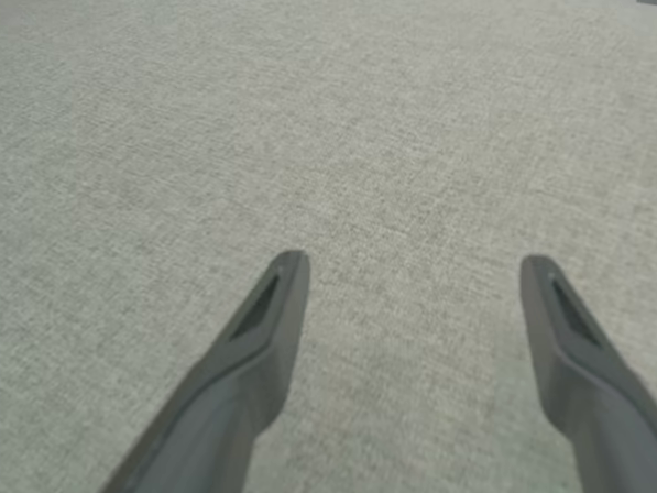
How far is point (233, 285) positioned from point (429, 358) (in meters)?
0.054

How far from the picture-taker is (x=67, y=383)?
133 mm

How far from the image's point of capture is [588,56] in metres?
0.205

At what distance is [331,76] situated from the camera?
8.39 inches

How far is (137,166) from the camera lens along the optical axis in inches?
7.38

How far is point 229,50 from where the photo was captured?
24.3 cm

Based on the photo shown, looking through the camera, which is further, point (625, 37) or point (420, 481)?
point (625, 37)

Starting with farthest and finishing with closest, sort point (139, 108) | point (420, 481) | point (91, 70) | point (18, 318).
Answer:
point (91, 70), point (139, 108), point (18, 318), point (420, 481)

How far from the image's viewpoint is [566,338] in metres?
0.079

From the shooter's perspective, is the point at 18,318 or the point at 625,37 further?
the point at 625,37

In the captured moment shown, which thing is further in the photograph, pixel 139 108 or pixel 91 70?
pixel 91 70

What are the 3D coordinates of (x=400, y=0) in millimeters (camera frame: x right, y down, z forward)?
(36, -125, 270)

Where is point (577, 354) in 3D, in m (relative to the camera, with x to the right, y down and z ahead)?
(0.037, 0.016, 0.076)

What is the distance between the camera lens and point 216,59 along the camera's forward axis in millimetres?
237

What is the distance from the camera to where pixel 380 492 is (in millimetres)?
102

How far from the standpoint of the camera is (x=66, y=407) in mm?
128

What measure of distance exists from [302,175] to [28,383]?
88 millimetres

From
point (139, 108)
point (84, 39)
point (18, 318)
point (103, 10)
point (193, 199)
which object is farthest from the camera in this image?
point (103, 10)

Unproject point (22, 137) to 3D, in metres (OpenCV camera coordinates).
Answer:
(-0.109, -0.040, 0.213)

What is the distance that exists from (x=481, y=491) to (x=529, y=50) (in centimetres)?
18.2

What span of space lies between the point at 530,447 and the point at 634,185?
8.7cm

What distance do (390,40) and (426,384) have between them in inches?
6.63

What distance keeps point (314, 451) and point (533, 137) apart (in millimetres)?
119
